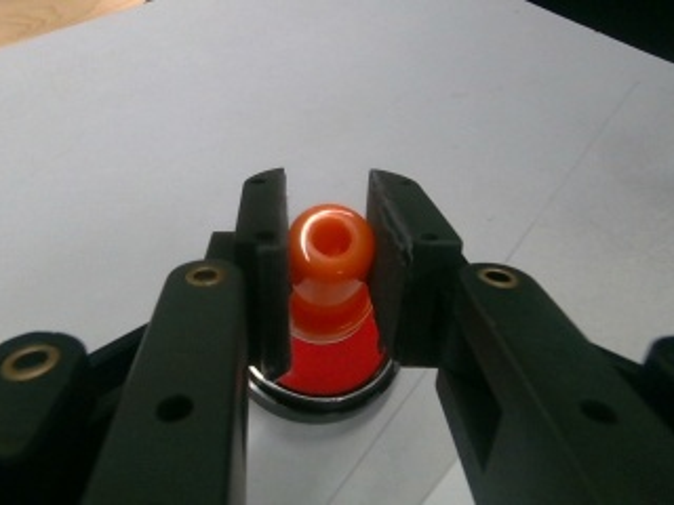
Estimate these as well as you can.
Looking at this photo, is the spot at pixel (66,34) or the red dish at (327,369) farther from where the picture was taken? spot at pixel (66,34)
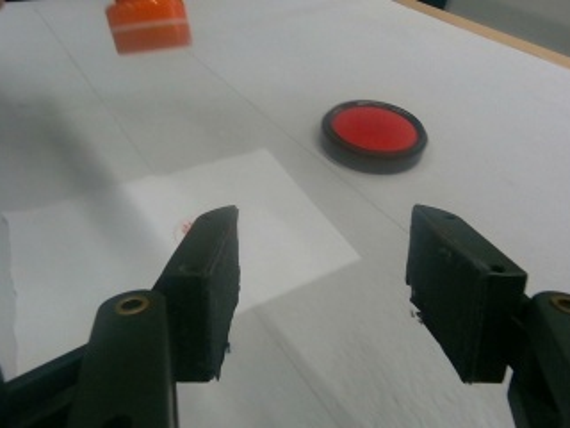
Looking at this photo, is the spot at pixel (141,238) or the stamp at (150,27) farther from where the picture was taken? spot at pixel (141,238)
